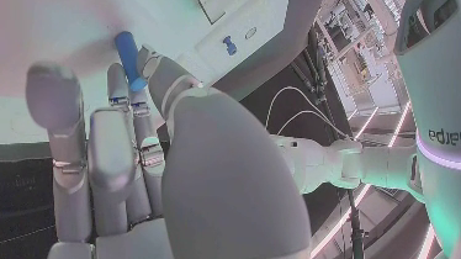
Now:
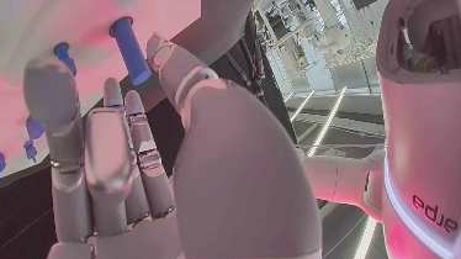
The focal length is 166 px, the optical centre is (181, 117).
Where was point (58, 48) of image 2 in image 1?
[223, 38]
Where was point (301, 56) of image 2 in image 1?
[363, 68]
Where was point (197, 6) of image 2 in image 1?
[280, 23]
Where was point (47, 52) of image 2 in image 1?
[216, 39]
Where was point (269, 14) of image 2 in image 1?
[328, 24]
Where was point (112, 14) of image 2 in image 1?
[246, 25]
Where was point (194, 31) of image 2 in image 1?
[275, 40]
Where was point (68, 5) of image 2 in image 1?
[235, 17]
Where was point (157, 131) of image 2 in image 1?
hidden
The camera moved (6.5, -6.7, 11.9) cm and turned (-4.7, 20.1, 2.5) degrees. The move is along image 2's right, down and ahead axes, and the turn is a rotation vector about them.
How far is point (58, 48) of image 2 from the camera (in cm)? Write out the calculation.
Same point in image 1: (223, 38)
Lens distortion: too large to triangulate
Depth by eye ≈ 9.5 cm
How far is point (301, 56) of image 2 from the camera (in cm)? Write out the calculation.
Same point in image 1: (363, 68)
Lens distortion: too large to triangulate
Depth by eye ≈ 305.7 cm
